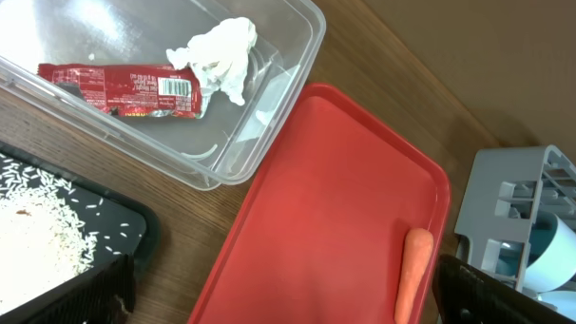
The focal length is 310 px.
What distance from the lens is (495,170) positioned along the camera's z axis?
494mm

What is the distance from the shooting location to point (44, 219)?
260 mm

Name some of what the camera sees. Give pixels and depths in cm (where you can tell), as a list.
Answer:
- white tissue (220,56): 30.0 cm
- clear tub (296,47)
- red wrapper (125,87): 27.4 cm

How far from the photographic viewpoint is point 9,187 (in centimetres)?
25.2

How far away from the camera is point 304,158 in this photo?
380 millimetres

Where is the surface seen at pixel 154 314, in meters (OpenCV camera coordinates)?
(-0.128, 0.146, 0.293)

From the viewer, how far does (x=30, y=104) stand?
265 millimetres

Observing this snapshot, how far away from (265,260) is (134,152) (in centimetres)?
17.9

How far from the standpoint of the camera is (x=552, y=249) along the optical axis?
38.9 centimetres

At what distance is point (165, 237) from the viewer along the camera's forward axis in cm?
30.5

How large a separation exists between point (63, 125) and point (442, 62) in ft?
1.657

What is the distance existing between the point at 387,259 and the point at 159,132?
1.092ft

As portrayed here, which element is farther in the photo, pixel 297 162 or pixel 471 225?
pixel 471 225

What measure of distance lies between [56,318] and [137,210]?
0.248 meters

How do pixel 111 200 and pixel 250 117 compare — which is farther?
pixel 250 117

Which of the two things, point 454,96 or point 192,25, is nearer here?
point 192,25

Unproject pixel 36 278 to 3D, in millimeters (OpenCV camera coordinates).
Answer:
(-210, 98, 254)

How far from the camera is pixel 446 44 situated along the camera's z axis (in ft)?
1.475
